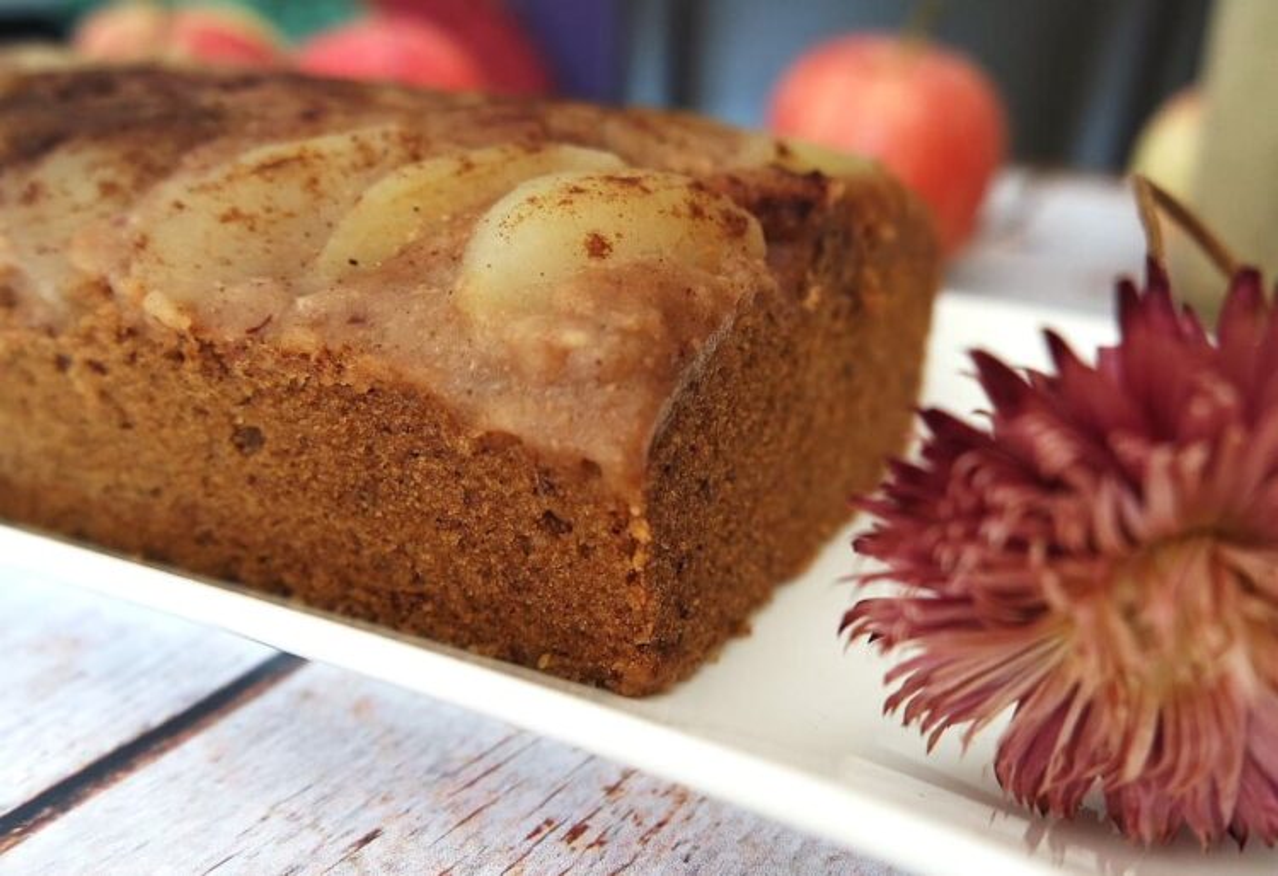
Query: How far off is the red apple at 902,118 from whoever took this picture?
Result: ~0.528 meters
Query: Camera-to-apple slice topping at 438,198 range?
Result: ~0.324 meters
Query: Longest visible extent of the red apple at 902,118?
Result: ~0.065 meters
